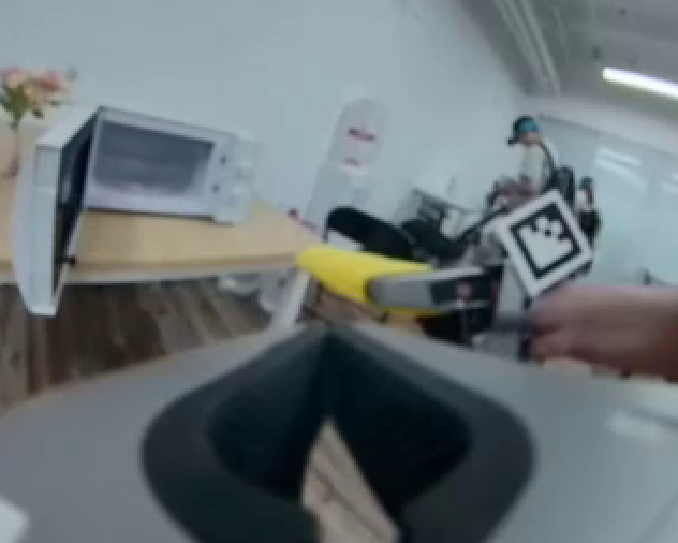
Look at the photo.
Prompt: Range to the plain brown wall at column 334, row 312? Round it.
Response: No plain brown wall visible

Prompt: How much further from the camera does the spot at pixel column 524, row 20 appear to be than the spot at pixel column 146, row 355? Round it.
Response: Roughly 1.3 m

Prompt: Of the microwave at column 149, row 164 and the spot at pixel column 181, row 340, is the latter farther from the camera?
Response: Yes

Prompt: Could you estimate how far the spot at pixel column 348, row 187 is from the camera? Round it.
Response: Roughly 2.1 m

